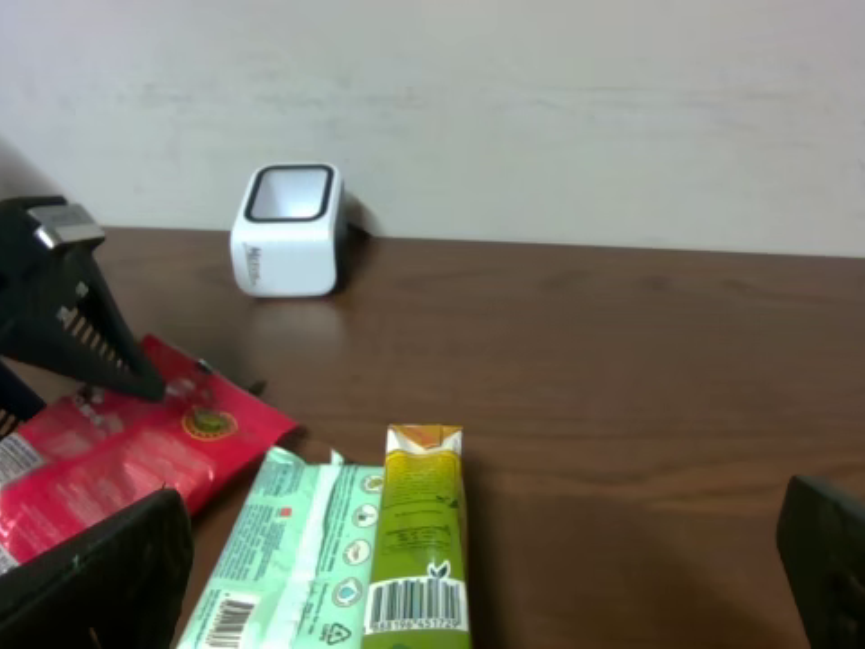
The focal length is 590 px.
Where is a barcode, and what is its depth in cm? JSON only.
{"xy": [420, 603], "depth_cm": 20.2}
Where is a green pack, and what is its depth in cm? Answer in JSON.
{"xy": [282, 601], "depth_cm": 24.2}
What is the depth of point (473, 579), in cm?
27.6
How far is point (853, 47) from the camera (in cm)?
48.8
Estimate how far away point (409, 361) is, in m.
0.431
